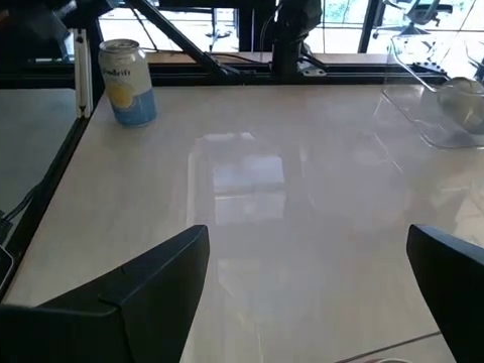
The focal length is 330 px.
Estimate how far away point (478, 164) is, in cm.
53.0
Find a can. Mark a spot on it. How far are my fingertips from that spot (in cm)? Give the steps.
Where the fingertips would meet: pixel (313, 237), depth ≈ 10.9 cm
Can: pixel (121, 55), depth ≈ 46.3 cm
Ahead = object depth − fingertip depth = 46.3 − 10.9 = 35.4 cm
Right of the fingertips ≈ -23.9 cm
Down from the fingertips ≈ -19.8 cm
Total distance = √(ahead² + right² + down²) = √(35.4² + (-23.9)² + (-19.8)²) = 47.1 cm
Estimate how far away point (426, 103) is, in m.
0.642
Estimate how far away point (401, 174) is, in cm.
49.5
